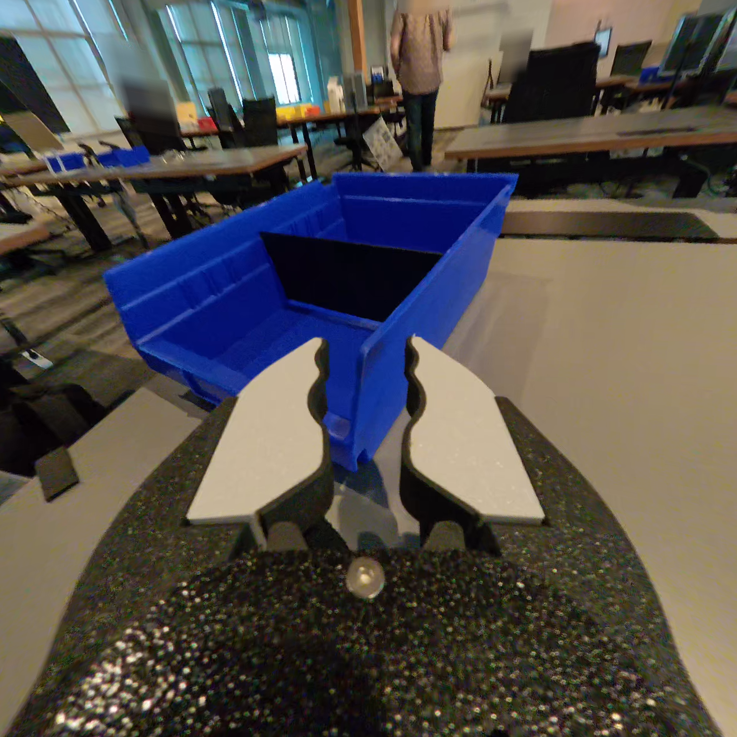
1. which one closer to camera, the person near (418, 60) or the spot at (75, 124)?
the person near (418, 60)
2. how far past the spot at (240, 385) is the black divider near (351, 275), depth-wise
0.10 m
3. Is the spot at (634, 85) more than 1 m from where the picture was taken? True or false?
true
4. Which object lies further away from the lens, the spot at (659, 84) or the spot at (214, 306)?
the spot at (659, 84)
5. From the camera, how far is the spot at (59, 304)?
2.31 m
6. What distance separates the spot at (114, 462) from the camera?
0.22 m
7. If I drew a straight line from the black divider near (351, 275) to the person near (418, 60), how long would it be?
4.04 m
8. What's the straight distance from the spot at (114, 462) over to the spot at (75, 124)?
7.68 m
